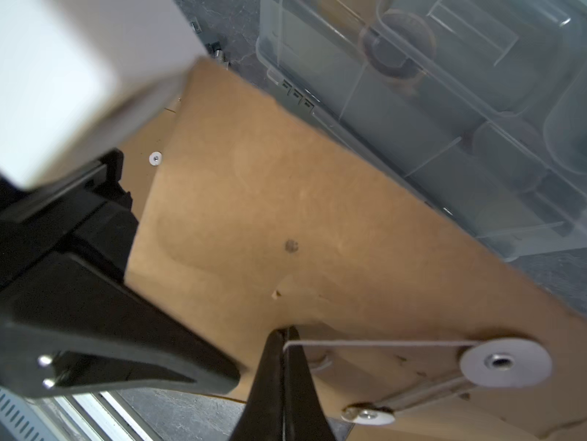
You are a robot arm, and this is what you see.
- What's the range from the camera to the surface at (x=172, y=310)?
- 3.4 inches
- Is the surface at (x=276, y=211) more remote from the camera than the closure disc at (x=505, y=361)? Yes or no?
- No
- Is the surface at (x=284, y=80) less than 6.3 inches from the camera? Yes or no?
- No
